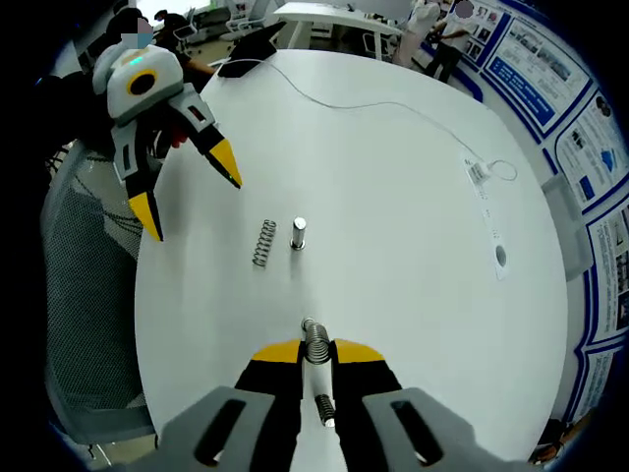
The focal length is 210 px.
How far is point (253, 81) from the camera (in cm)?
34.9
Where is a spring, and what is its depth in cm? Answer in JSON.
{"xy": [267, 233], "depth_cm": 23.3}
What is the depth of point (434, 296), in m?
0.238
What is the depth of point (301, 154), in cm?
28.3
